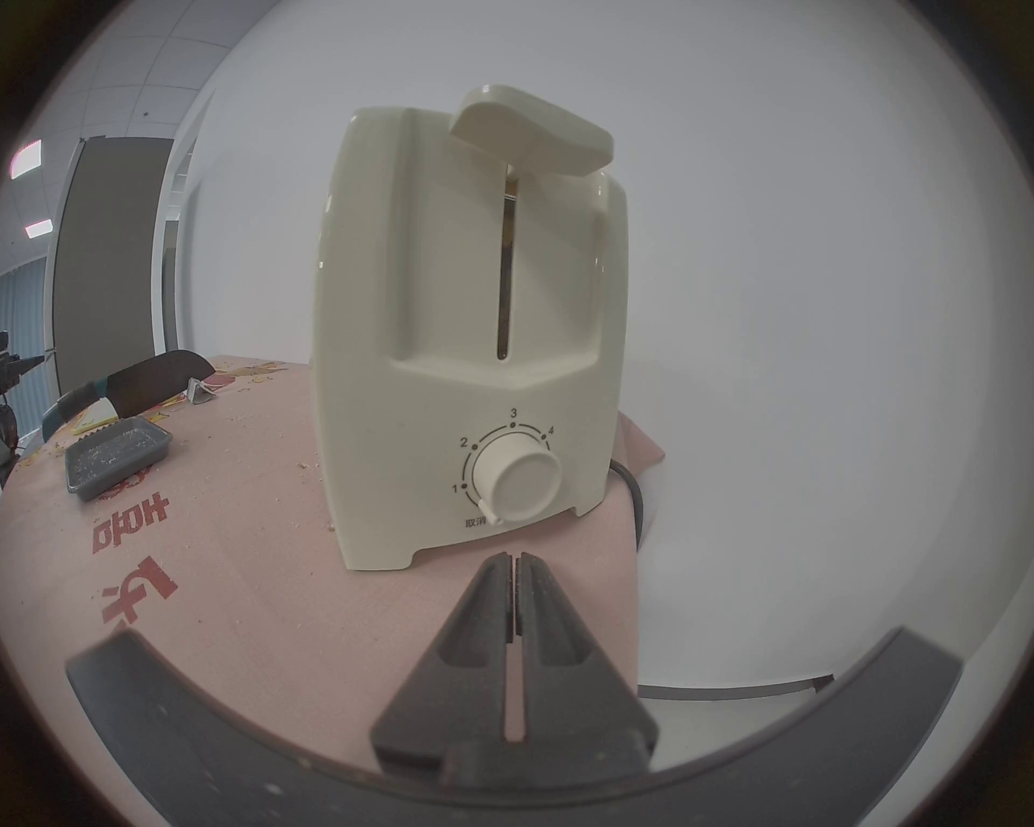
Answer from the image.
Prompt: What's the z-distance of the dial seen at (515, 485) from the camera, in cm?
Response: About 9 centimeters from the camera.

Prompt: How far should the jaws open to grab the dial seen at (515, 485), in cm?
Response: 3 centimeters or so.

